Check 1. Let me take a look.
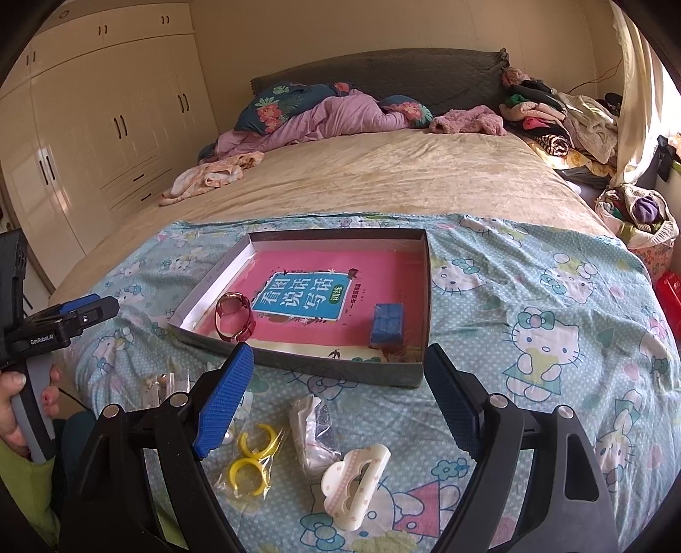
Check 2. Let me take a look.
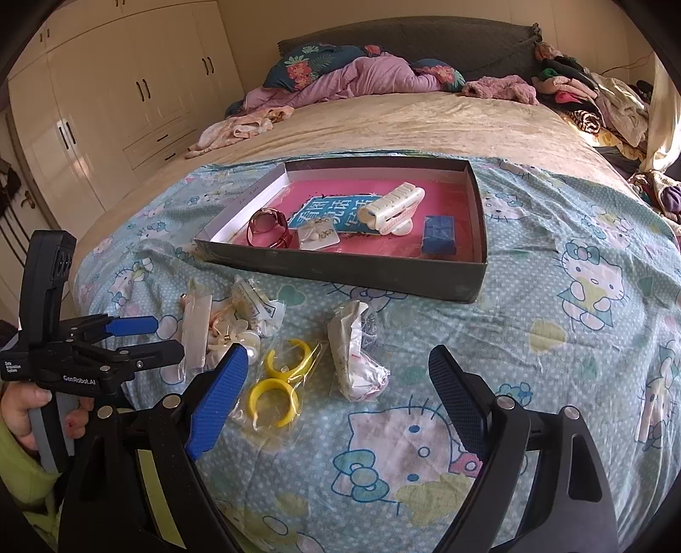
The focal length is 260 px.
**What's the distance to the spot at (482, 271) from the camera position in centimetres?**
16.9 cm

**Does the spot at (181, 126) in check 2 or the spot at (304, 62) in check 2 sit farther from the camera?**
the spot at (181, 126) in check 2

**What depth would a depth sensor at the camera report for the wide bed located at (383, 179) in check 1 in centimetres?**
64.2 cm

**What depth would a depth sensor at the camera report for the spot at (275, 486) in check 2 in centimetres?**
12.9 cm

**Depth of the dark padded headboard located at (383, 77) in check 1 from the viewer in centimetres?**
149.4 cm

